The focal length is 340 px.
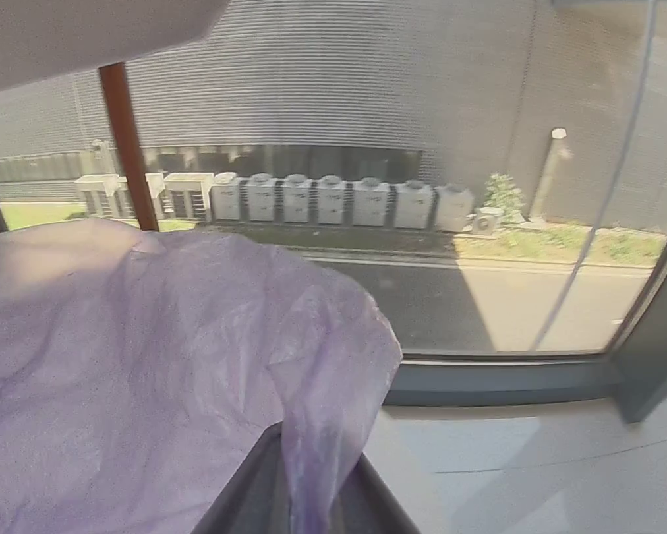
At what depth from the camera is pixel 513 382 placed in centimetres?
64.3

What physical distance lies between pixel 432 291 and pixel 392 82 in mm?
369

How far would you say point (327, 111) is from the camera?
461mm

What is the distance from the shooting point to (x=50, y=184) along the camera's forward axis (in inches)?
19.98

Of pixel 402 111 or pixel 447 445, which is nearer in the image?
pixel 402 111

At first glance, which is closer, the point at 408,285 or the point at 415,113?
the point at 415,113

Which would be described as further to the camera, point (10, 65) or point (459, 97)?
point (459, 97)

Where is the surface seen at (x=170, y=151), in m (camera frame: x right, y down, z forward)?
(-0.260, -0.186, 0.493)

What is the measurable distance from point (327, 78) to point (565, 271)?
0.548 metres

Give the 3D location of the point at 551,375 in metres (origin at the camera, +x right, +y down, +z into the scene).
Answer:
(0.466, 0.231, 0.655)

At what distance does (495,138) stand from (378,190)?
7.69 inches

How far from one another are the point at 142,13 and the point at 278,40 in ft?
0.858

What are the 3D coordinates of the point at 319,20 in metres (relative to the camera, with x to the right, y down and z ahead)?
(-0.011, -0.324, 0.388)

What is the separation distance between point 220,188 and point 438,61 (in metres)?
0.382

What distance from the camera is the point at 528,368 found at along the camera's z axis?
669 mm

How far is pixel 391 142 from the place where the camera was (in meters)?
0.484

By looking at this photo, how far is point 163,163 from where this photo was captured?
0.505 m

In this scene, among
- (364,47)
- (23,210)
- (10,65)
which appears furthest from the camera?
(23,210)

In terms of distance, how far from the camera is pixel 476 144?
1.572ft

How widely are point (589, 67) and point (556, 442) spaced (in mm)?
663

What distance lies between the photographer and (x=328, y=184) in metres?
0.525

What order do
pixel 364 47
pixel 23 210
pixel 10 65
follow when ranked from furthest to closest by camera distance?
pixel 23 210
pixel 364 47
pixel 10 65

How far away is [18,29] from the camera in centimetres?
15.6
